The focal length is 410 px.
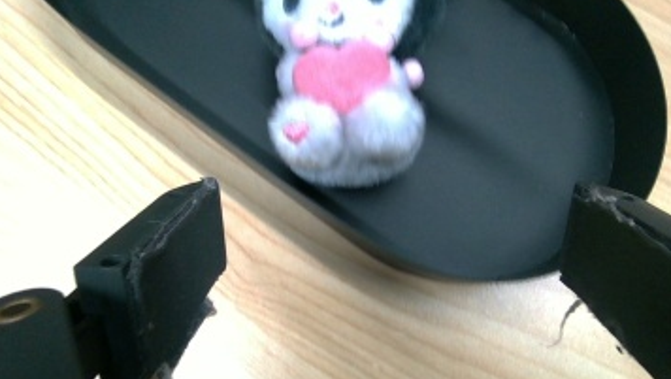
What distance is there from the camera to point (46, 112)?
0.597 ft

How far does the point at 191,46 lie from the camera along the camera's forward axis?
0.189 m

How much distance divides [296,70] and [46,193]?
0.119 metres

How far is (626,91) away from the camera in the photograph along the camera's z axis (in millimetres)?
171

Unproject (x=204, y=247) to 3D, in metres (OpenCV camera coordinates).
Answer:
(-0.027, 0.012, 0.086)

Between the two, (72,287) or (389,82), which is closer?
(389,82)

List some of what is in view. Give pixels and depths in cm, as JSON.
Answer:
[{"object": "tray", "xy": [524, 234], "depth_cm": 16.8}]

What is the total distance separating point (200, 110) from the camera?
0.594 ft

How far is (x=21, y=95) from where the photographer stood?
0.604 ft

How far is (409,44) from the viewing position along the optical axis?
0.153 meters

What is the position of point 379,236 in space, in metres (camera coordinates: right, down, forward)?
(0.018, 0.019, 0.167)

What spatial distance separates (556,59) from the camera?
188 millimetres

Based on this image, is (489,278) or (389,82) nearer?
(389,82)

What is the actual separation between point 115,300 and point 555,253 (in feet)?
0.531

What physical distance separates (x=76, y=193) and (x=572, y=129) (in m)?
0.216

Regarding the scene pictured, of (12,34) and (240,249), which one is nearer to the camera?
(240,249)

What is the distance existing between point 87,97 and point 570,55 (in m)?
0.222

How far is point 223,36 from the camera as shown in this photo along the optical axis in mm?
190
